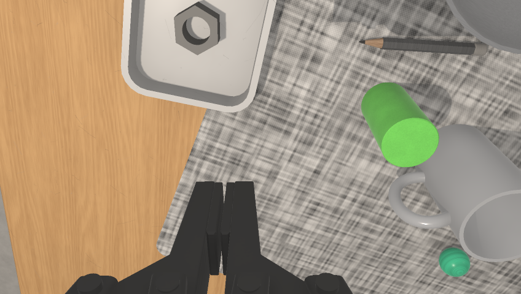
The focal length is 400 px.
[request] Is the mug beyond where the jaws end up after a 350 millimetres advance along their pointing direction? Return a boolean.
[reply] false
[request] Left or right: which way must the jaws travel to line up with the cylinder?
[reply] right
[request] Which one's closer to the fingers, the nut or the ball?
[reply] the nut
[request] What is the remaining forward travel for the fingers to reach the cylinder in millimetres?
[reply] ~156 millimetres
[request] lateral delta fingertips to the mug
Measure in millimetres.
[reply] right: 160 millimetres
